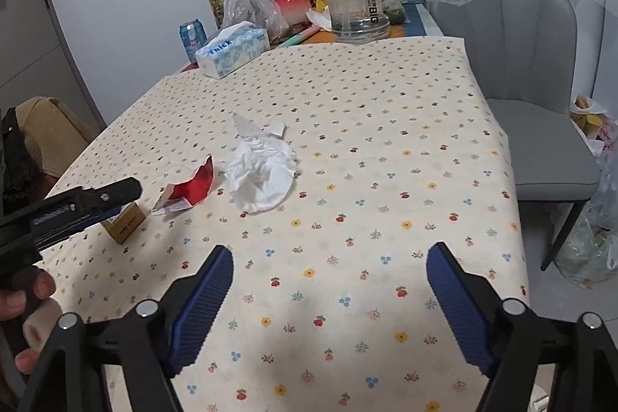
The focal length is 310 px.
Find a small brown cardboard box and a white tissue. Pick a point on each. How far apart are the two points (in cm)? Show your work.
Small brown cardboard box: at (119, 227), depth ≈ 26.2 cm
White tissue: at (260, 172), depth ≈ 26.4 cm
Difference in the image plane ≈ 17.0 cm
Depth difference = 26.4 - 26.2 = 0.2 cm
Distance = sqrt(difference in the image plane^2 + depth difference^2) = sqrt(17.0^2 + 0.2^2) = 17.0 cm
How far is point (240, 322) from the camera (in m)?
0.19
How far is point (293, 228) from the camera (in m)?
0.25
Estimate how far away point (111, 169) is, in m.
0.40
